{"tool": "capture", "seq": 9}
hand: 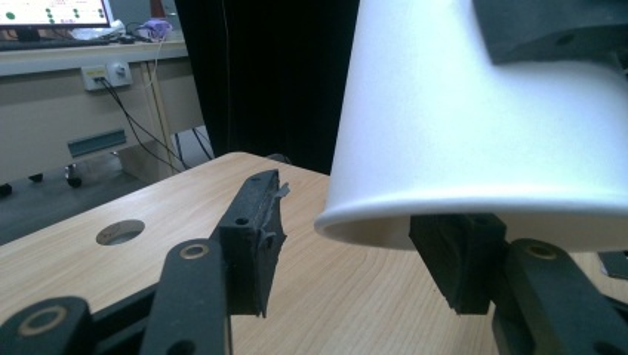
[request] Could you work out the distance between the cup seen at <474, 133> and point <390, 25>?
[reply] 3.1 cm.
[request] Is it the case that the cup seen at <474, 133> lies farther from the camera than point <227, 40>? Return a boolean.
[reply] False
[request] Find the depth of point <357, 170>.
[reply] 6.0 cm.
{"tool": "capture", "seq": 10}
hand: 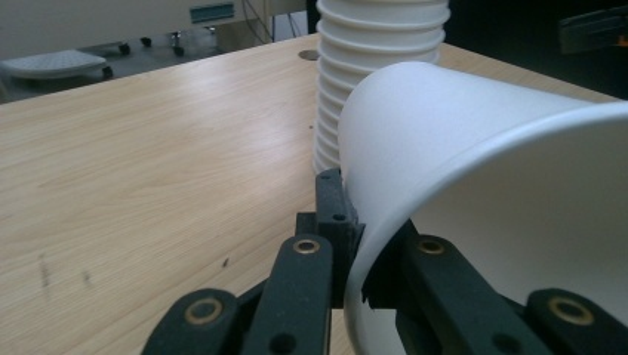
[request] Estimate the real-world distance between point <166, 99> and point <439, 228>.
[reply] 35.6 cm.
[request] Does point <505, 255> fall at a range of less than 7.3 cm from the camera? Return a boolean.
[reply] False
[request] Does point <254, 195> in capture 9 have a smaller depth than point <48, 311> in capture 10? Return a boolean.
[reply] True
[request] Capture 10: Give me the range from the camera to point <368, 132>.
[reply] 11.0 cm.
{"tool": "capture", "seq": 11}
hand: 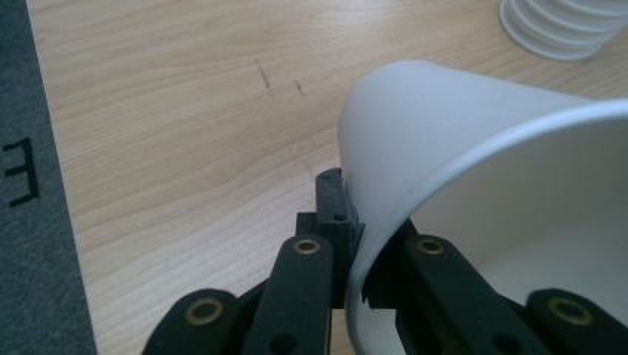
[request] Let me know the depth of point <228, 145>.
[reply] 22.1 cm.
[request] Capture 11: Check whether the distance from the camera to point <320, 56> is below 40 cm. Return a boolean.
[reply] True
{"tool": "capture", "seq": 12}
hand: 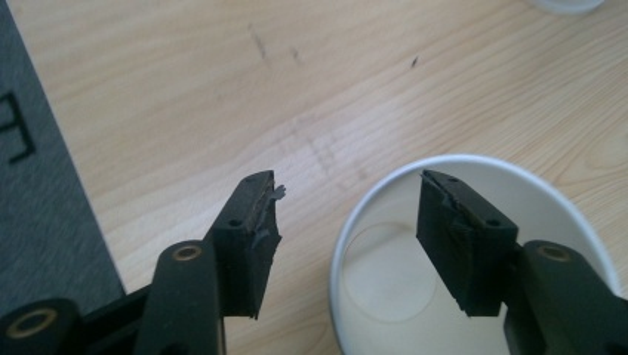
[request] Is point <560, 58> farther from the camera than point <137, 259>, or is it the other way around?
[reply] Point <560, 58>.
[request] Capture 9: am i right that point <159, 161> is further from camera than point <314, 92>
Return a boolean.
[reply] True
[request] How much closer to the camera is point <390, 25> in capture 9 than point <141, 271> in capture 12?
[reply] 13.6 cm.
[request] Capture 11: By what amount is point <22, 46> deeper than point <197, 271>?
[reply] 86.6 cm.
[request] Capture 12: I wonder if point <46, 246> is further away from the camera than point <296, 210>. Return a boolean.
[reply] True
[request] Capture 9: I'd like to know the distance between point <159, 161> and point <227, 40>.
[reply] 68.5 cm.
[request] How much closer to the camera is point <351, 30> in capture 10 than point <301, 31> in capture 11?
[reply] 7.1 cm.
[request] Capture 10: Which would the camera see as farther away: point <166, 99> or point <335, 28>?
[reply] Point <166, 99>.
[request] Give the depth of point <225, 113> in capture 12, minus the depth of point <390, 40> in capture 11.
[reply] -3.8 cm.
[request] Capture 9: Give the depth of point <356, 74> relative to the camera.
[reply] 8.1 cm.
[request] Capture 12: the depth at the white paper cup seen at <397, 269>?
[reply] 20.9 cm.
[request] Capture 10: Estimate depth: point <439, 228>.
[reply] 16.3 cm.
